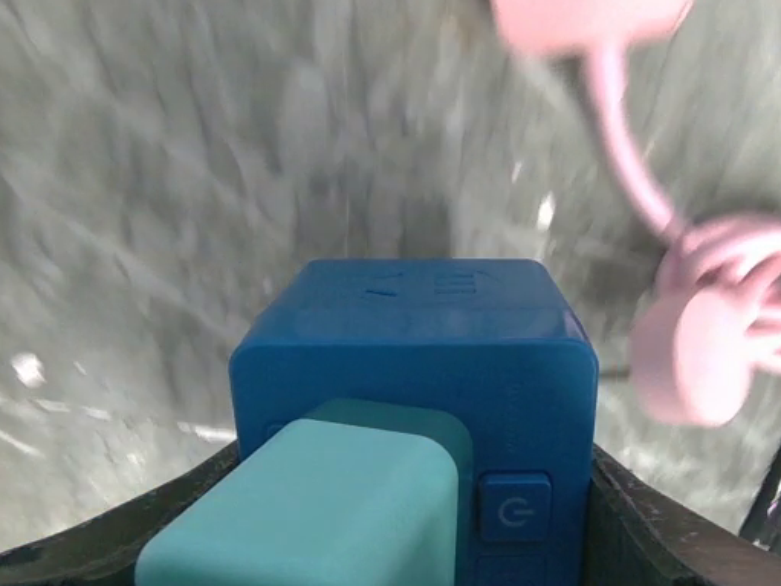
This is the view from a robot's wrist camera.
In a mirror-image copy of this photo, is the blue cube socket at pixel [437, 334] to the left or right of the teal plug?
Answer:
left
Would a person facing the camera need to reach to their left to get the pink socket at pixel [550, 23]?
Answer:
yes
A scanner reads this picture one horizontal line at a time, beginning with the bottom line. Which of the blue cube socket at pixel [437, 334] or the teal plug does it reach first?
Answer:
the teal plug
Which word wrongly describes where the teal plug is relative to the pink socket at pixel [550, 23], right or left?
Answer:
right
